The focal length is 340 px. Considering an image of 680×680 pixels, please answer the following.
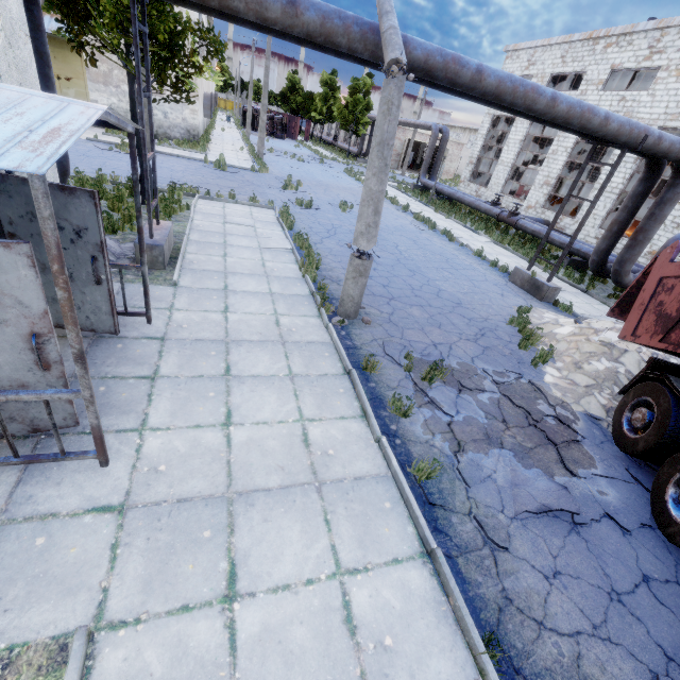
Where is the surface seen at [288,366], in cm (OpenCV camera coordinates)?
(-89, 45, 584)

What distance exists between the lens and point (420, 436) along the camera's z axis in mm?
5113

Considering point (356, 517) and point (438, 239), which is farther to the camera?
point (438, 239)

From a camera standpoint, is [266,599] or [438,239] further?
[438,239]

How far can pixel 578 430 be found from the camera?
5992 mm

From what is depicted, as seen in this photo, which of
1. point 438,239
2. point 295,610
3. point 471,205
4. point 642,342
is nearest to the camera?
point 295,610

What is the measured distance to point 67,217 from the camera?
14.4 feet

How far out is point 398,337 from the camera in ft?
24.7

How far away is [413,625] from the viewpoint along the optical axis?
3.09 metres

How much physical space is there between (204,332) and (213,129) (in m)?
41.8

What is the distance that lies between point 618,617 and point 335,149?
190 feet

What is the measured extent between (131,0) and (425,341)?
314 inches

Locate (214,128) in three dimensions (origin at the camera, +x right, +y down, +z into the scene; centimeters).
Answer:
(-1433, -2412, 3869)

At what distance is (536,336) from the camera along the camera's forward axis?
8406 mm

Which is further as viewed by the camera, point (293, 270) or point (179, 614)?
point (293, 270)

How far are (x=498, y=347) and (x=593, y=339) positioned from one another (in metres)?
2.28

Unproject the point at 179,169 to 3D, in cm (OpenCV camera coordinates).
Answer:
(-814, -862, 1719)

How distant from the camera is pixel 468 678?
2.86m

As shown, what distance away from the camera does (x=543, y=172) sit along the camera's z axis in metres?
23.3

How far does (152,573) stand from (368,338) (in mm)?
5204

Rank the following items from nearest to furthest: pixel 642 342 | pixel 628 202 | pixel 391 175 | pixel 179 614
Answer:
pixel 179 614 < pixel 642 342 < pixel 628 202 < pixel 391 175

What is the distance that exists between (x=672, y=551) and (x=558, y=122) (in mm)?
9384

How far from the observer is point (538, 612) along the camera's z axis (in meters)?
3.41
